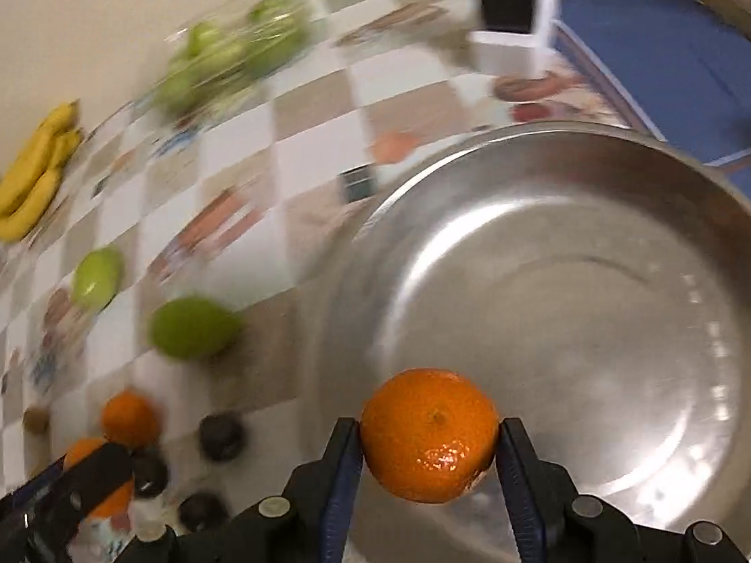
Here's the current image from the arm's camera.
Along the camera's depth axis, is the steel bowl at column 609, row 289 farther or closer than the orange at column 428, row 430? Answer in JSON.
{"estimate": "farther"}

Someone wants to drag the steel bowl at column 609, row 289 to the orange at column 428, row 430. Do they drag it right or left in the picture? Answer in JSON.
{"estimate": "left"}

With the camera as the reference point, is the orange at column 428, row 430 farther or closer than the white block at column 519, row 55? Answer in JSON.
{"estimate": "closer"}

